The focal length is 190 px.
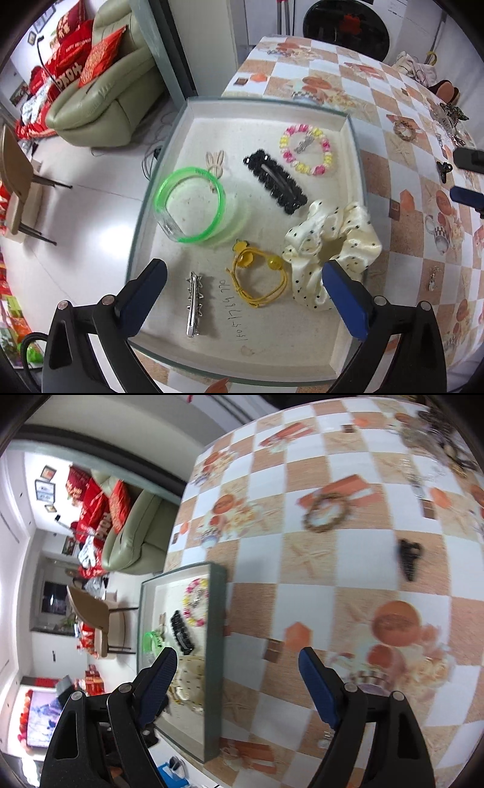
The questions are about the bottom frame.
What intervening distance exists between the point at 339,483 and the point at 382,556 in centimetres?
10.6

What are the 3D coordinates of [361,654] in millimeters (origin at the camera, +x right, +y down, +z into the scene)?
(115, 49, 140)

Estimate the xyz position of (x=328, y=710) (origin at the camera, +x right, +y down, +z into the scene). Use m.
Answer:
(0.040, 0.049, 0.065)

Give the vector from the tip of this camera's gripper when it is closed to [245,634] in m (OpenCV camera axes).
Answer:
(0.009, 0.003, 0.095)

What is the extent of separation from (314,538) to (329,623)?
0.093 m

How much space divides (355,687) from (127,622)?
7.549 ft

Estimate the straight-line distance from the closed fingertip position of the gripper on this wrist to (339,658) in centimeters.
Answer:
10.1

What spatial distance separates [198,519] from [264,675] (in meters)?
0.291

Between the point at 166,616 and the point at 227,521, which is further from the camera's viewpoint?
the point at 166,616

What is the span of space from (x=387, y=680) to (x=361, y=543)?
136 mm

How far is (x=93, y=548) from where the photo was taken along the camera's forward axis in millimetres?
1953

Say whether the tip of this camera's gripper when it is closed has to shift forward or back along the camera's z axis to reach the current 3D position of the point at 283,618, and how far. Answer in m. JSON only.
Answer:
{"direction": "forward", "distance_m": 0.067}

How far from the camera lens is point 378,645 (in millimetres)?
130

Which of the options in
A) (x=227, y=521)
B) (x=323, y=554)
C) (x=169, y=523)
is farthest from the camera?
(x=169, y=523)

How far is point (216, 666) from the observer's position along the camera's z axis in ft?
0.768

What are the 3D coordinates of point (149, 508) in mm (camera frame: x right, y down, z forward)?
(-473, -505, 842)

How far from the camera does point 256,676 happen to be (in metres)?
0.206

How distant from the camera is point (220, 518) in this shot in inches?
11.27

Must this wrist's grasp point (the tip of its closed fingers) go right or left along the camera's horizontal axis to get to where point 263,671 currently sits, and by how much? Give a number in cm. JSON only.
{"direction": "right", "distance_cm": 3.0}

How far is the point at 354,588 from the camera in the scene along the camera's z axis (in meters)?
0.153

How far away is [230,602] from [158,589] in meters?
0.200

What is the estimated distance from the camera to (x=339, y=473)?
166 millimetres

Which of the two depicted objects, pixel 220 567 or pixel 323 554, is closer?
pixel 323 554

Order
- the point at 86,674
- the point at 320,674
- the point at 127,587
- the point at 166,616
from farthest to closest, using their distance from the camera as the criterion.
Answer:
the point at 86,674 → the point at 127,587 → the point at 166,616 → the point at 320,674

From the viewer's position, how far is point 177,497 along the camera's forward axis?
881mm

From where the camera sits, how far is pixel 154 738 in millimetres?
147

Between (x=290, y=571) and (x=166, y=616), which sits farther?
(x=166, y=616)
